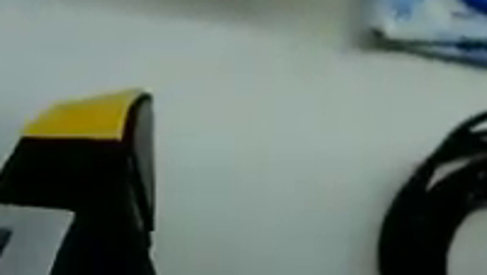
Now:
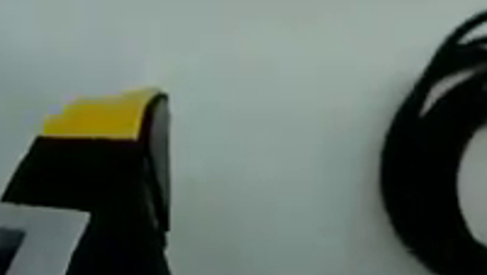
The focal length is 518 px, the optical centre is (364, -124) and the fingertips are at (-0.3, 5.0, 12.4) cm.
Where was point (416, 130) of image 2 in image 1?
[413, 211]
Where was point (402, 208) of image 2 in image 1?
out of view
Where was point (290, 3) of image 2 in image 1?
[304, 90]
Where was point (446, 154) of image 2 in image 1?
[439, 235]
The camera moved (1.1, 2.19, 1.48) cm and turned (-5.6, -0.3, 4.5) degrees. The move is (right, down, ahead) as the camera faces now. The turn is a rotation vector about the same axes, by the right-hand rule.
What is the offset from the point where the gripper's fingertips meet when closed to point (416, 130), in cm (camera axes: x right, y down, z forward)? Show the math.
Same point in image 1: (413, 211)
Lens distortion: too large to triangulate
Depth ≈ 16.4 cm
Right of the camera ≈ 1.8 cm
Down from the camera ≈ 8.8 cm
From the fingertips = (right, down, depth) − fingertips = (1.8, 8.8, 16.4) − (-0.3, 5.0, 12.4) = (2.1, 3.8, 4.0) cm
Is that point where the fingertips would close? no
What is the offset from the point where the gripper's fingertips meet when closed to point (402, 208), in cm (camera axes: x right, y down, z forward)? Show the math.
Same point in image 1: out of view, so can't triangulate
Depth ≈ 14.6 cm
Right of the camera ≈ 1.3 cm
Down from the camera ≈ 11.0 cm
From the fingertips = (right, down, depth) − fingertips = (1.3, 11.0, 14.6) − (-0.3, 5.0, 12.4) = (1.6, 6.0, 2.2) cm
Is that point where the fingertips would close? no
